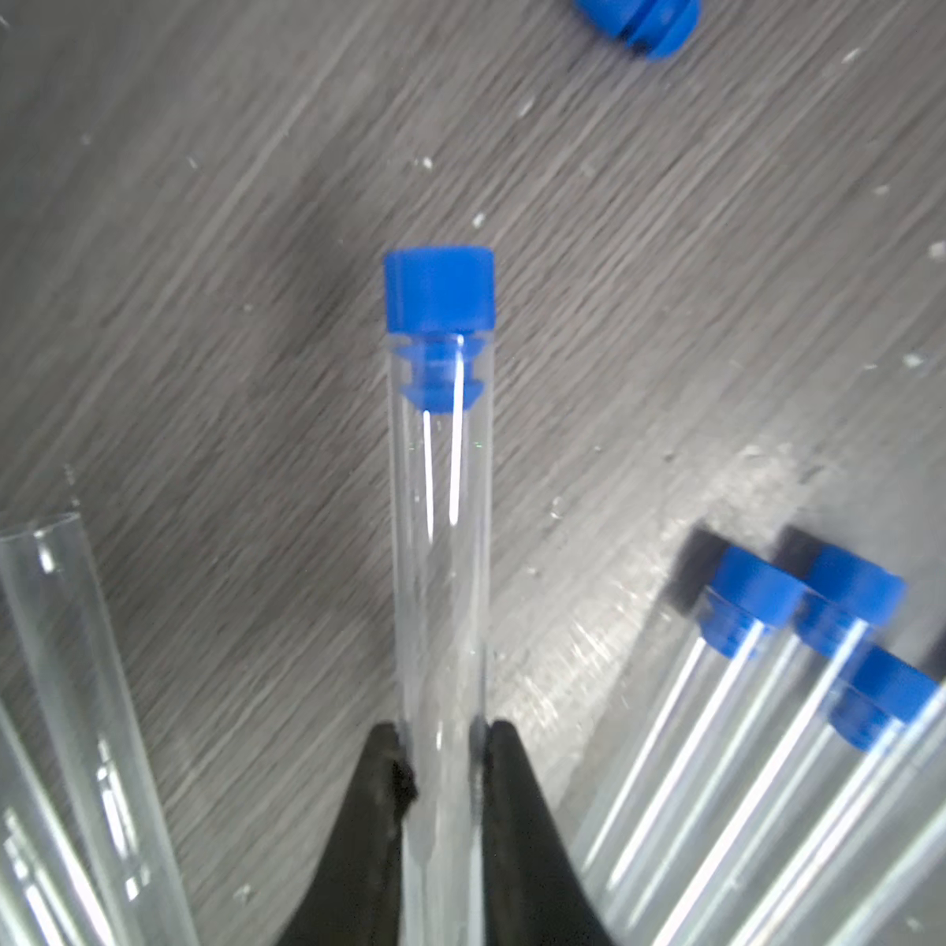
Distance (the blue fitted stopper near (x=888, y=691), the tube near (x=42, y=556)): 18.6cm
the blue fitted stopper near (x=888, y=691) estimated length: 2.1cm
